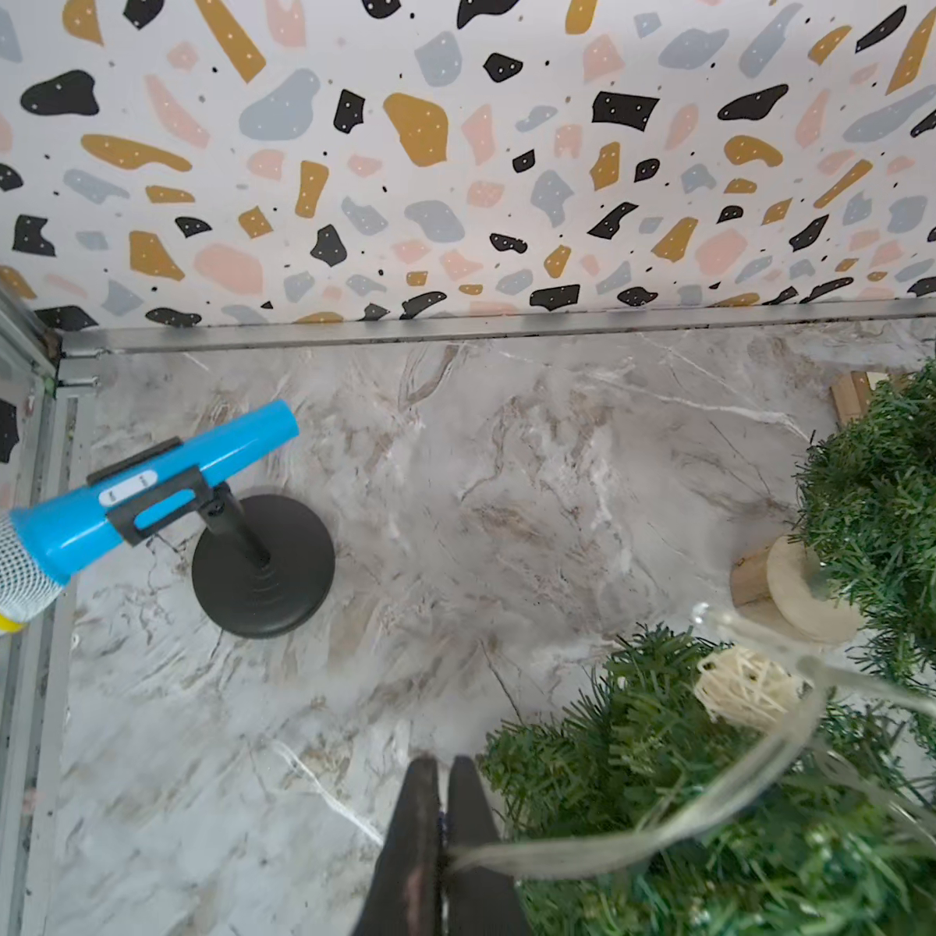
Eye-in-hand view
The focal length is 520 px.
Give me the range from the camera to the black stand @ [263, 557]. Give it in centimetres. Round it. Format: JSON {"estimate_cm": 42}
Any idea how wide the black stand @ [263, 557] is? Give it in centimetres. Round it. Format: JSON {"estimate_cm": 11}
